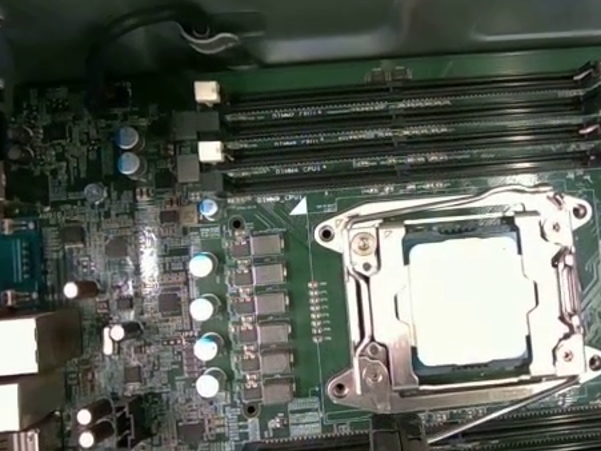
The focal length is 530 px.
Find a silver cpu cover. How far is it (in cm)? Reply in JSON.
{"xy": [463, 288], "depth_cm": 18.4}
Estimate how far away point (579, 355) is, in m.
0.188
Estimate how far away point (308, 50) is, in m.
0.191
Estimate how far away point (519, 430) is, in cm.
18.7
